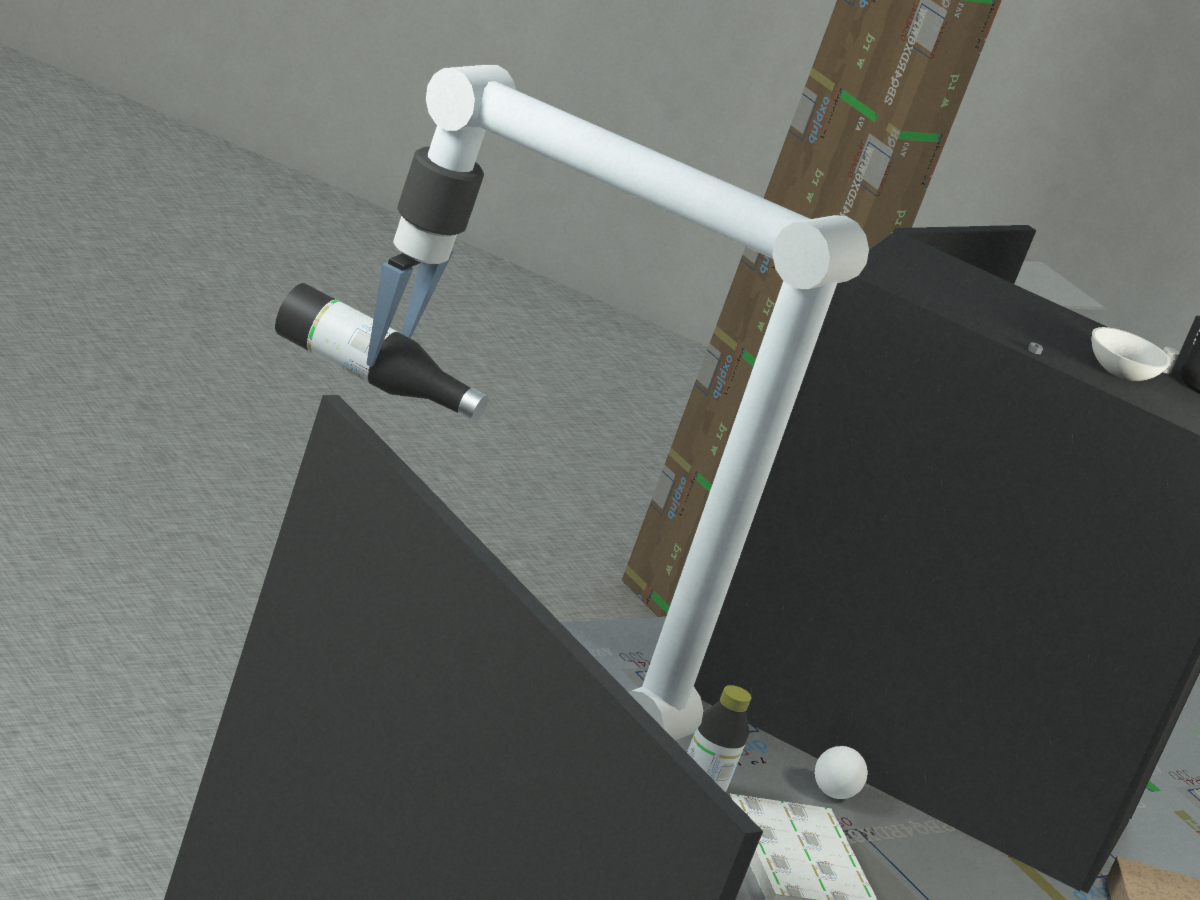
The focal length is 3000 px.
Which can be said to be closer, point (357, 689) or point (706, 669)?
point (357, 689)

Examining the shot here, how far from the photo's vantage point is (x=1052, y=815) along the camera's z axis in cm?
322.1

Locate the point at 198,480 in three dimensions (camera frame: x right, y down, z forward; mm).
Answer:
(-676, 51, 5047)

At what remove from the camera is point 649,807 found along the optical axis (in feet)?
8.650

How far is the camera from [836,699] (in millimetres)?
3281

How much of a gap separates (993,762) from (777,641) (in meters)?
0.268

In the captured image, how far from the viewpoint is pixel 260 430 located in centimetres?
529.1

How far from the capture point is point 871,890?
305.8 cm

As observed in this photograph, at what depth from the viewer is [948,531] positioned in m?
3.176

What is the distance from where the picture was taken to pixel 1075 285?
6052mm

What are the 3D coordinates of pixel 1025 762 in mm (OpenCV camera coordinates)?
(456, 335, 3216)

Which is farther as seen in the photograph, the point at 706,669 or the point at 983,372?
the point at 706,669

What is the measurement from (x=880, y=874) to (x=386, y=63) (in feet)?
11.543

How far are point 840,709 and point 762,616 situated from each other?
0.133 metres

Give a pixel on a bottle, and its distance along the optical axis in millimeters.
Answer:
(350, 349), 3033 millimeters

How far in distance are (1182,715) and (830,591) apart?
68.2 centimetres

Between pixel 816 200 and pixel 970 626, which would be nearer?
pixel 970 626

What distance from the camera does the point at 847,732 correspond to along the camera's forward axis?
3287 millimetres
